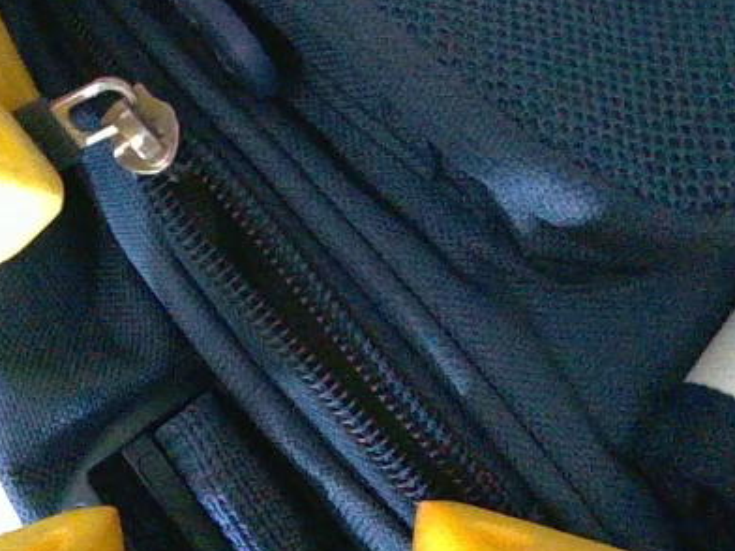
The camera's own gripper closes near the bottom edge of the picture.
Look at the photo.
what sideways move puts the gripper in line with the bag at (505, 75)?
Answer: 1.2 inches right
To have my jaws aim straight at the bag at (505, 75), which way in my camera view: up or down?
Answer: up
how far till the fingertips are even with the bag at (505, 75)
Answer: 1.0 inches
